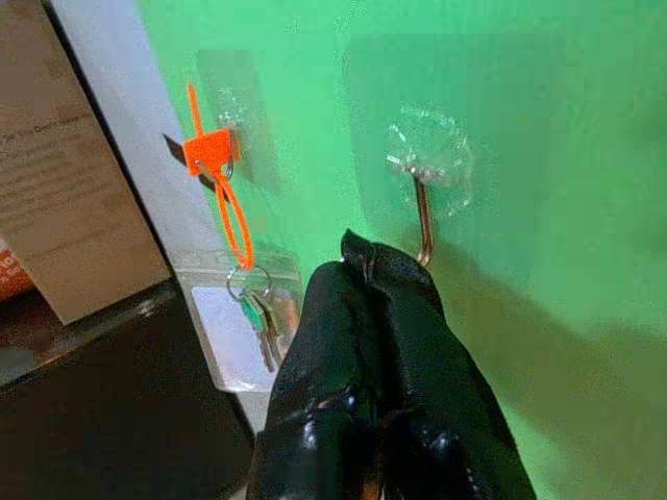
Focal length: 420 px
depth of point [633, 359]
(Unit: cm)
7.6 cm
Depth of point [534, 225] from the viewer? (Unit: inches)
3.2 in
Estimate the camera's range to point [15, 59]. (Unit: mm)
454 mm
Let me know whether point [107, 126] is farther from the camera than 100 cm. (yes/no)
No
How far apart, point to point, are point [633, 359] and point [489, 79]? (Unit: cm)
5.8 cm
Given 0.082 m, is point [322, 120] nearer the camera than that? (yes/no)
No
